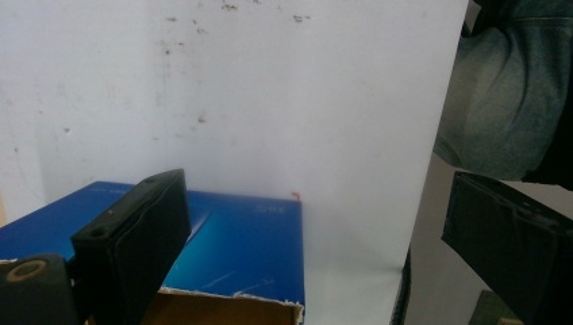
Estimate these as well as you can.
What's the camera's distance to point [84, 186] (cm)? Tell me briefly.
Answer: Somewhere near 34.8 cm.
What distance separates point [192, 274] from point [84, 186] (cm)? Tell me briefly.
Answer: Roughly 22.8 cm.
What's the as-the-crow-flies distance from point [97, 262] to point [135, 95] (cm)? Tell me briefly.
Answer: 29.6 cm or so.
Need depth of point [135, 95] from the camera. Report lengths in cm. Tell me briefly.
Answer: Roughly 31.5 cm from the viewpoint.
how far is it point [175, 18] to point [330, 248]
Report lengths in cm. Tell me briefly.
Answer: I'd say 30.8 cm.
